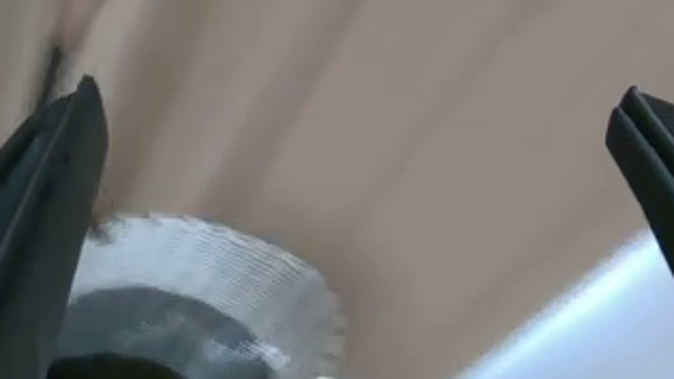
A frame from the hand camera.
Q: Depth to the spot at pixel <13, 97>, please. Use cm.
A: Approx. 91.2cm
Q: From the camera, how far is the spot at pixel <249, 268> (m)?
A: Approx. 0.895m
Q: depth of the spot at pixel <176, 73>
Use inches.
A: Approx. 34.9in
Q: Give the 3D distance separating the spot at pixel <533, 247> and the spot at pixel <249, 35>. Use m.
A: Approx. 0.556m
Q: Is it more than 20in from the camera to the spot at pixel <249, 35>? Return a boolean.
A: True
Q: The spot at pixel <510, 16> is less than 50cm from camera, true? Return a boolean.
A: False
